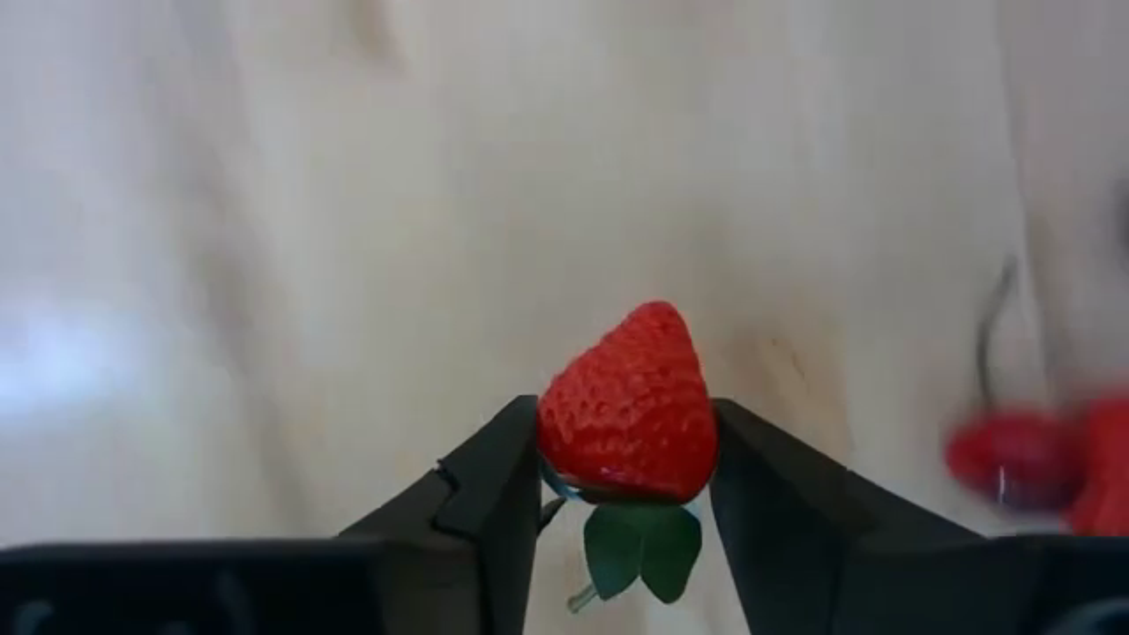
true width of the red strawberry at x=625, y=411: 2.7 cm
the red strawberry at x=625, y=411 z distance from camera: 8.6 cm
